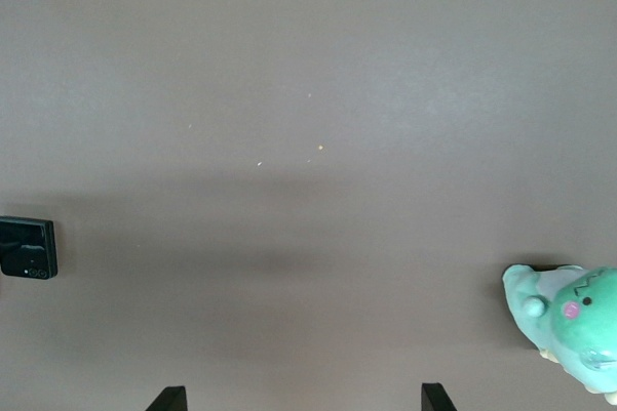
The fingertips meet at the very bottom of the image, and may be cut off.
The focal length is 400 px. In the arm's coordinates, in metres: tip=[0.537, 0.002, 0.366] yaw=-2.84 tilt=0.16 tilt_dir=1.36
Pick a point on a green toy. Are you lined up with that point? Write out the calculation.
Green toy: at (589, 320)
Going straight down, the gripper lands at: (342, 220)
Error right in the picture: about 0.240 m
Error up in the picture: about -0.066 m
Picture right, in the arm's axes = (cos(yaw), sin(yaw)) = (cos(-2.84), sin(-2.84)) = (-0.955, -0.297)
Picture up, in the arm's axes = (-sin(yaw), cos(yaw)) = (0.297, -0.955)
Move = error right * picture right + error up * picture up = 0.240 * (-0.955, -0.297) + (-0.066) * (0.297, -0.955) = (-0.249, -0.008) m
New position = tip + move = (0.537, 0.002) + (-0.249, -0.008) = (0.288, -0.006) m
Distance to move = sqrt((-0.249)^2 + (-0.008)^2) = 0.249 m
Lined up (within 0.02 m)? 0.249 >= 0.02, so no
